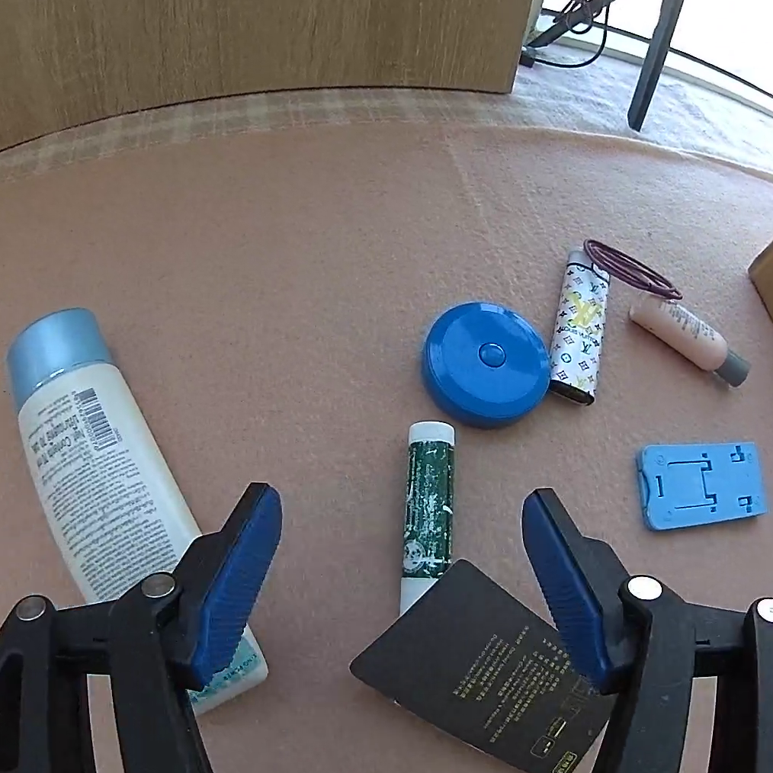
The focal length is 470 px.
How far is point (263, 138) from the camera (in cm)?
23.5
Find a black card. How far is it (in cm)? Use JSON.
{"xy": [488, 672], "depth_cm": 12.4}
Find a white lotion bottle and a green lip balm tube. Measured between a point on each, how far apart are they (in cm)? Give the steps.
White lotion bottle: at (103, 474), depth ≈ 11.8 cm
Green lip balm tube: at (428, 512), depth ≈ 14.2 cm
Difference in the image plane ≈ 10.0 cm
Depth difference = 14.2 - 11.8 = 2.4 cm
Straight-line distance = √(difference in the image plane² + depth difference²) = √(10.0² + 2.4²) = 10.3 cm
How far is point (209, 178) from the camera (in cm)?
21.5
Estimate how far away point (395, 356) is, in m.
0.18
